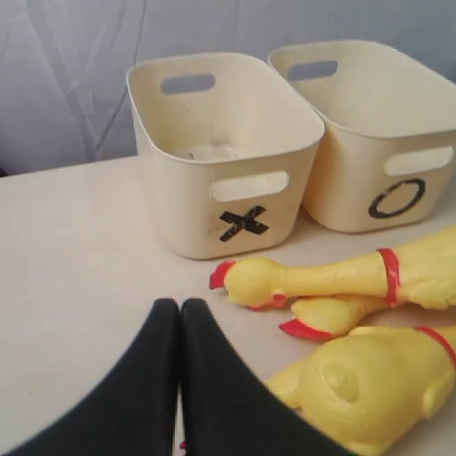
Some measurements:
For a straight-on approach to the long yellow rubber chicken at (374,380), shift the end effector 14 centimeters right and 16 centimeters down.
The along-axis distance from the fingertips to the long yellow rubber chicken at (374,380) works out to 17 centimeters.
